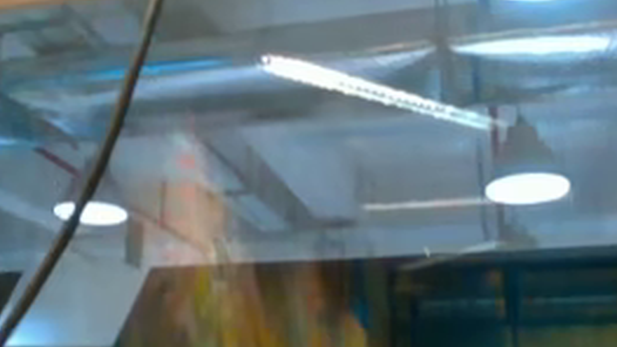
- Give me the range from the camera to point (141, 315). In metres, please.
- Approximately 1.13 meters
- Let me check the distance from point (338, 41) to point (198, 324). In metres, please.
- Approximately 1.12 meters
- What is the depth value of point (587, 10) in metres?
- Approximately 1.82 meters
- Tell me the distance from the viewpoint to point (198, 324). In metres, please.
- Approximately 1.11 meters
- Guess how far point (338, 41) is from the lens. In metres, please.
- Approximately 2.04 meters
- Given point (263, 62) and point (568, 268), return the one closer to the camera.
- Point (568, 268)
